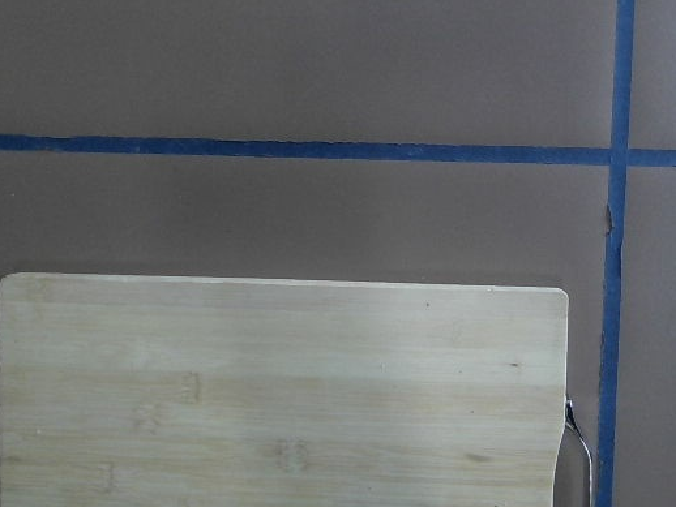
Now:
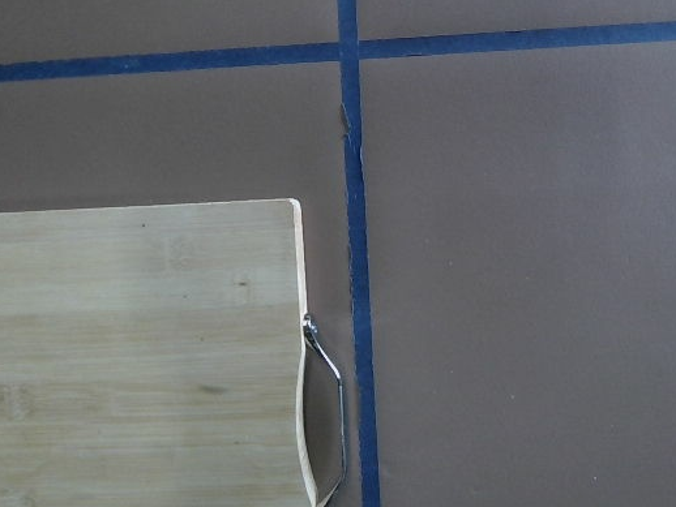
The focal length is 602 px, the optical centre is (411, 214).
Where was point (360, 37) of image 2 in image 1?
[631, 145]
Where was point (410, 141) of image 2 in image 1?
[667, 243]
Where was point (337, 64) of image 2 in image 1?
[607, 168]
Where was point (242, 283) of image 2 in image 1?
[513, 364]
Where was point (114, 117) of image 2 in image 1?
[395, 199]
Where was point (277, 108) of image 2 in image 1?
[548, 204]
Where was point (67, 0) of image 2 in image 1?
[360, 88]
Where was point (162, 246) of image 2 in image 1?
[442, 325]
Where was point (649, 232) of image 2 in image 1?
out of view
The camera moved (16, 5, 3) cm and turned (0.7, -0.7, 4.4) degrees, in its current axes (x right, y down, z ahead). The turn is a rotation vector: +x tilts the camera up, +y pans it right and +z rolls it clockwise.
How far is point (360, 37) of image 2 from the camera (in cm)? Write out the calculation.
Same point in image 1: (631, 145)
Lens distortion: small
Without the rotation = (631, 145) rotated by (-0.7, 0.7, -4.4) degrees = (633, 135)
Shift in x = 633 - 360 = 273 px
Pixels from centre = 633 - 411 = 222 px
Depth = (focal length × move right - pixels from centre × move ahead) / shift = (602 × 16 - 222 × 3) / 273 = (9632 - 666) / 273 = 8966 / 273 = 32.8 cm
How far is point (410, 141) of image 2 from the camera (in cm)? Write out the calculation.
Same point in image 1: (667, 243)
Lens distortion: small
Without the rotation = (667, 243) rotated by (-0.7, 0.7, -4.4) degrees = (678, 230)
Shift in x = 678 - 410 = 268 px
Pixels from centre = 678 - 411 = 267 px
Depth = (focal length × move right - pixels from centre × move ahead) / shift = (602 × 16 - 267 × 3) / 268 = (9632 - 801) / 268 = 8831 / 268 = 33.0 cm
